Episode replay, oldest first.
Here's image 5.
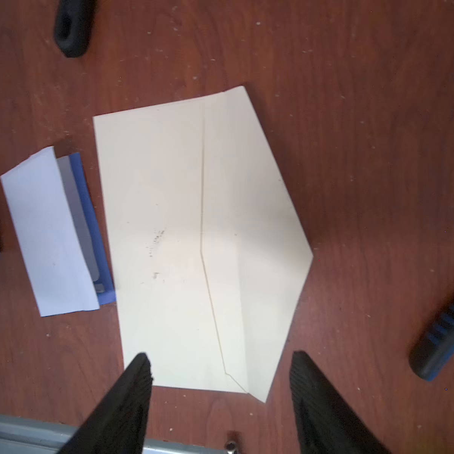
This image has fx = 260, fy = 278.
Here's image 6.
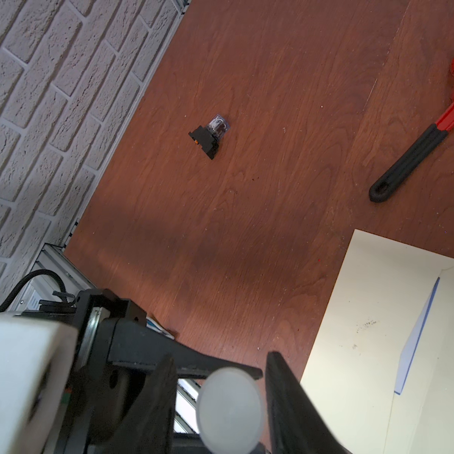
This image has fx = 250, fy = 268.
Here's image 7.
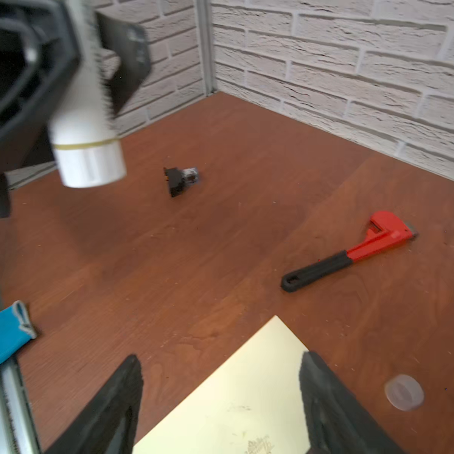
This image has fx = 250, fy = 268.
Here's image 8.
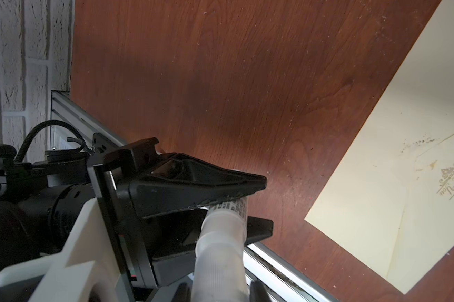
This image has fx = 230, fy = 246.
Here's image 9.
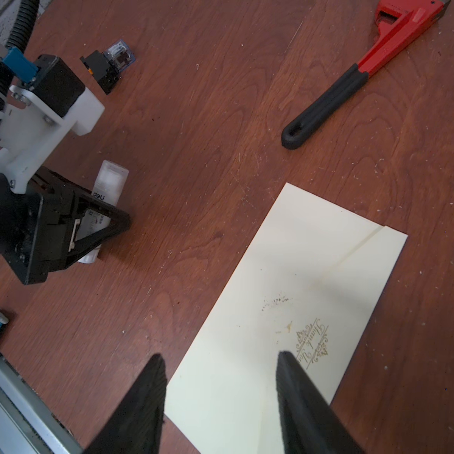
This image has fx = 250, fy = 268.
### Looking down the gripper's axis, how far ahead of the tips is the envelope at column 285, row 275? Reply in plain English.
For the fingertips to be even with the envelope at column 285, row 275, the arm must advance 11.8 centimetres.

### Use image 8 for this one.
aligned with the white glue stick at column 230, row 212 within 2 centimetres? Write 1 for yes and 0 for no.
1

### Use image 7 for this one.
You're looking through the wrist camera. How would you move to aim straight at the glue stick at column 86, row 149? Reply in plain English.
Before approaching the glue stick at column 86, row 149, the arm must first move 5.0 centimetres to the left and 6.6 centimetres up.

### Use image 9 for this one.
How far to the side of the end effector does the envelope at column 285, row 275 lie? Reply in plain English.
To line the gripper up with the envelope at column 285, row 275, it needs to move 5.9 centimetres to the right.

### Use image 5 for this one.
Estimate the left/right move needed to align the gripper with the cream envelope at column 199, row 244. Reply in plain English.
Seen from the wrist camera, the cream envelope at column 199, row 244 is offset from the fingertips by 1.5 centimetres to the left.

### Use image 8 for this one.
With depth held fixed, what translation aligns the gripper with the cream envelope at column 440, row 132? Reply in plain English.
Before approaching the cream envelope at column 440, row 132, the arm must first move 18.9 centimetres to the right and 2.1 centimetres up.

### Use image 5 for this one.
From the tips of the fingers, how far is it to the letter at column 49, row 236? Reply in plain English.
Distance from the fingertips to the letter at column 49, row 236: 19.7 centimetres.

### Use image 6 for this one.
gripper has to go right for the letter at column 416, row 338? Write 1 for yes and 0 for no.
1

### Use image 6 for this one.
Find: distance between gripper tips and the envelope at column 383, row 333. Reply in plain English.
The distance separating the envelope at column 383, row 333 from the fingertips is 27.3 centimetres.

